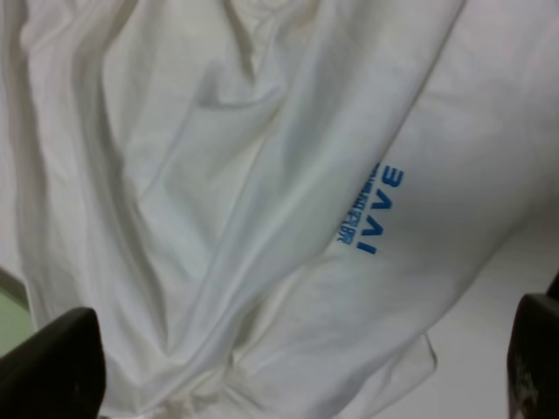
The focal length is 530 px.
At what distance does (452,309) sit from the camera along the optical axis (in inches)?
12.14

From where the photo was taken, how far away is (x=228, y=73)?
31.7cm

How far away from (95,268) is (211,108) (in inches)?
4.57

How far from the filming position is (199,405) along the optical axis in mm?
312

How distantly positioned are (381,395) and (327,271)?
0.077 m

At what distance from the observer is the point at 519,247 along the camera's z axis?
0.309 m

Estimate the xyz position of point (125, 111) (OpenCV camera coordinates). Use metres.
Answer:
(-0.093, -0.058, 0.325)

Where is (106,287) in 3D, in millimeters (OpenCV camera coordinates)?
(-101, 47, 311)

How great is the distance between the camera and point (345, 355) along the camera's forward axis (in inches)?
11.93

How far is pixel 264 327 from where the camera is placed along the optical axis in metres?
0.311

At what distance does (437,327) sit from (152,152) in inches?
7.76

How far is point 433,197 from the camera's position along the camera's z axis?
308mm

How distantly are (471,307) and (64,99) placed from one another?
27.1cm

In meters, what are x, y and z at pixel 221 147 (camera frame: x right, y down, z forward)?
(-0.034, -0.035, 0.313)

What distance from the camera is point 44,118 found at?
327 mm

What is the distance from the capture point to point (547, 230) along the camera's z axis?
30.8cm

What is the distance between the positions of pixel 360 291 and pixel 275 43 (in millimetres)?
150

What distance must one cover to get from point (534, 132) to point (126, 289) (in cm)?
25.1
